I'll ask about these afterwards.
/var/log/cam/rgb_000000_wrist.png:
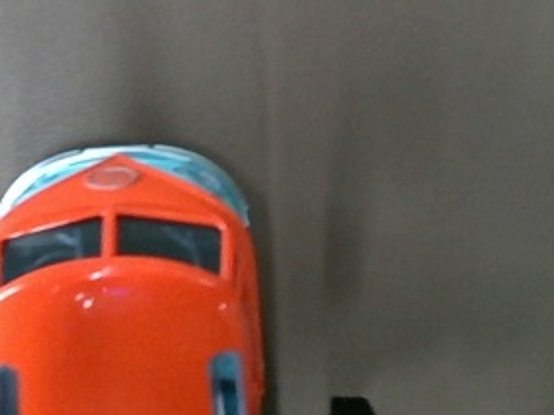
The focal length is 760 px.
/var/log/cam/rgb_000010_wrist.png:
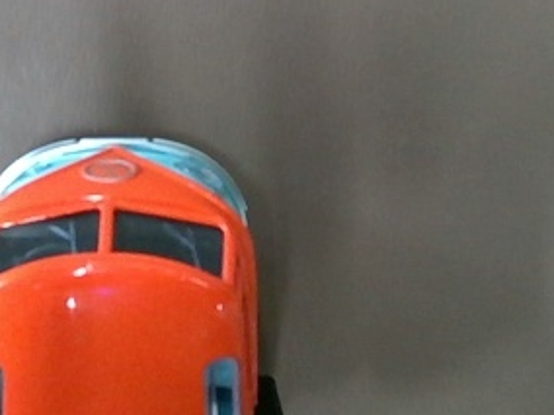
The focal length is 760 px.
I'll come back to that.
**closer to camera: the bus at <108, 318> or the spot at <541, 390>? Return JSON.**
{"value": "bus at <108, 318>"}

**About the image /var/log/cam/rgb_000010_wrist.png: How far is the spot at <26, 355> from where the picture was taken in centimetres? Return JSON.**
{"value_cm": 10.0}

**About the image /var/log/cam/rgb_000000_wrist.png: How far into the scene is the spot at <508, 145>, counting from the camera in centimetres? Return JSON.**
{"value_cm": 17.0}

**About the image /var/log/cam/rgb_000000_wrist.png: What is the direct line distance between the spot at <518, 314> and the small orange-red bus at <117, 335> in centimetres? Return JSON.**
{"value_cm": 10.0}

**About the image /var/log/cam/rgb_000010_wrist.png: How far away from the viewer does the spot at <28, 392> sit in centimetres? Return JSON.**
{"value_cm": 10.1}

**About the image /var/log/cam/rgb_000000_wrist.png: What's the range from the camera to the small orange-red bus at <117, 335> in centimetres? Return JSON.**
{"value_cm": 11.4}

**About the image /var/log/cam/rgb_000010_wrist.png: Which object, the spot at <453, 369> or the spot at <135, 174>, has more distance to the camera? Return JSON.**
{"value": "spot at <453, 369>"}

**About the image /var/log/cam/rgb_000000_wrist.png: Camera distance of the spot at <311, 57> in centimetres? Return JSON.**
{"value_cm": 15.9}

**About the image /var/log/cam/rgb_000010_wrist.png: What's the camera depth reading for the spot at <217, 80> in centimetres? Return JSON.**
{"value_cm": 15.2}

